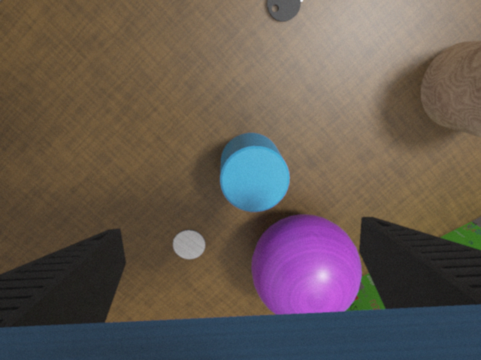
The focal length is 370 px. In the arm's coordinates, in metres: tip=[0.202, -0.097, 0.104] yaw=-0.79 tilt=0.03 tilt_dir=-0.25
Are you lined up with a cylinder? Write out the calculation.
Cylinder: pixel (253, 172)
Going straight down, the gripper lands at: (236, 181)
Offset right in the image ≈ 0.010 m
Offset up in the image ≈ 0.004 m
Image right, in the arm's axes = (cos(yaw), sin(yaw)) = (cos(-0.79), sin(-0.79)) = (0.704, -0.710)
Image up, in the arm's axes = (-sin(yaw), cos(yaw)) = (0.710, 0.704)
Move = offset right * image right + offset up * image up = 0.010 * (0.704, -0.710) + 0.004 * (0.710, 0.704) = (0.010, -0.004) m
New position = tip + move = (0.202, -0.097) + (0.010, -0.004) = (0.212, -0.101) m
Distance to move = sqrt(0.010^2 + (-0.004)^2) = 0.011 m
Lined up (within 0.02 m)? 0.011 < 0.02, so yes
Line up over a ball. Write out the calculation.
Ball: pixel (306, 266)
Going straight down, the gripper lands at: (236, 181)
Offset right in the image ≈ 0.035 m
Offset up in the image ≈ -0.043 m
Image right, in the arm's axes = (cos(yaw), sin(yaw)) = (cos(-0.79), sin(-0.79)) = (0.704, -0.710)
Image up, in the arm's axes = (-sin(yaw), cos(yaw)) = (0.710, 0.704)
Move = offset right * image right + offset up * image up = 0.035 * (0.704, -0.710) + (-0.043) * (0.710, 0.704) = (-0.006, -0.055) m
New position = tip + move = (0.202, -0.097) + (-0.006, -0.055) = (0.196, -0.152) m
Distance to move = sqrt((-0.006)^2 + (-0.055)^2) = 0.055 m
Lined up before the move (within 0.02 m)? 0.055 >= 0.02, so no
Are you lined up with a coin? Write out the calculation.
Coin: pixel (189, 244)
Going straight down, the gripper lands at: (236, 181)
Offset right in the image ≈ -0.034 m
Offset up in the image ≈ -0.057 m
Image right, in the arm's axes = (cos(yaw), sin(yaw)) = (cos(-0.79), sin(-0.79)) = (0.704, -0.710)
Image up, in the arm's axes = (-sin(yaw), cos(yaw)) = (0.710, 0.704)
Move = offset right * image right + offset up * image up = -0.034 * (0.704, -0.710) + (-0.057) * (0.710, 0.704) = (-0.064, -0.016) m
New position = tip + move = (0.202, -0.097) + (-0.064, -0.016) = (0.138, -0.113) m
Distance to move = sqrt((-0.064)^2 + (-0.016)^2) = 0.066 m
Lined up (within 0.02 m)? 0.066 >= 0.02, so no
